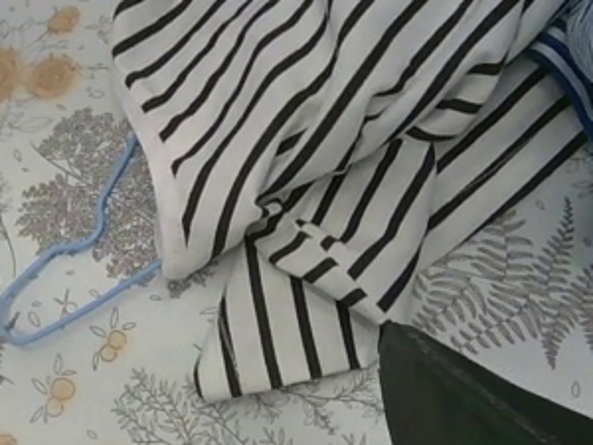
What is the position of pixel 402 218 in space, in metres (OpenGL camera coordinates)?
(0.046, 0.001, -0.362)

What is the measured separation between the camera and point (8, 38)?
456 mm

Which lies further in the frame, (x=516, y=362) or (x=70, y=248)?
(x=70, y=248)

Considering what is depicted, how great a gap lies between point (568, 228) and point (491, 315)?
0.173 feet

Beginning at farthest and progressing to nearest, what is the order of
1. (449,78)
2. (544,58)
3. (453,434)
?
1. (544,58)
2. (449,78)
3. (453,434)

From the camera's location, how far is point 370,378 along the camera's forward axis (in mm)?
357

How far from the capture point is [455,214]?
0.375 metres

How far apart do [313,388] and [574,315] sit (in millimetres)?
117

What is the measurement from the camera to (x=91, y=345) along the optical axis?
0.380m

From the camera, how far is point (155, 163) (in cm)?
36.8

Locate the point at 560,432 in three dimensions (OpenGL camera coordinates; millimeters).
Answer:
(31, -25, -97)

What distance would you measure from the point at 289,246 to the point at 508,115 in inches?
4.85

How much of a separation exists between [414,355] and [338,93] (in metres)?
0.230

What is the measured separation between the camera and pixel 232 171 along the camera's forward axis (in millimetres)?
348

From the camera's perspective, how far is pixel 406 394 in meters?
0.137

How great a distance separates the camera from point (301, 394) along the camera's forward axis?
1.176 feet

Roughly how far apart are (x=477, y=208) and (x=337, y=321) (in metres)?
0.084

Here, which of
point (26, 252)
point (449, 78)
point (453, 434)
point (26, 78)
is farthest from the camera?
point (26, 78)

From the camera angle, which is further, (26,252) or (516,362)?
(26,252)

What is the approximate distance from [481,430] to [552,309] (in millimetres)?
268

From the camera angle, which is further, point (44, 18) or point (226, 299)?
point (44, 18)

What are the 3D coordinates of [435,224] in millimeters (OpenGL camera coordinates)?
(63, -1, -375)

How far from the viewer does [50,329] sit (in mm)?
385
